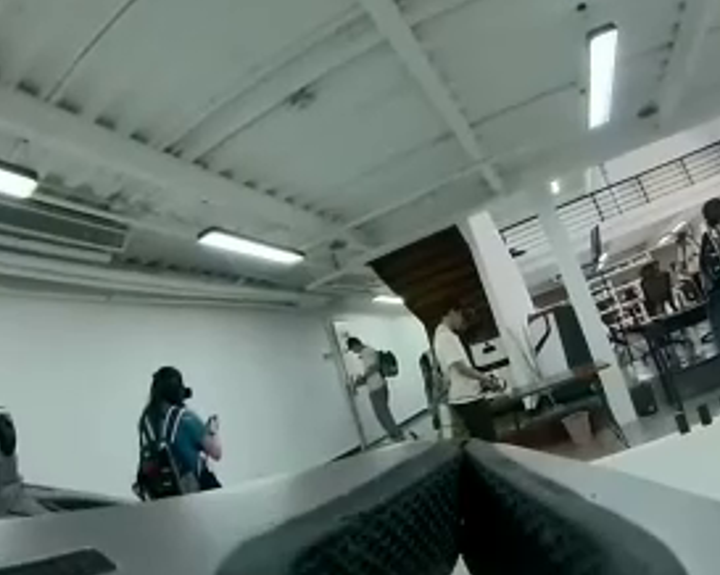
Estimate the distance from the camera to the spot at pixel (644, 370). -> 3.66 meters.
Estimate the distance from the camera to the spot at pixel (468, 38). -> 2.04 meters.
Estimate the distance from the camera to the spot at pixel (539, 267). -> 5.21 meters.
Estimate the distance from the camera to the spot at pixel (120, 378). -> 3.43 meters.
Estimate the distance from the camera to the spot at pixel (658, 120). -> 3.04 meters.
Estimate the distance from the camera to the spot at pixel (478, 3). -> 1.78 meters.
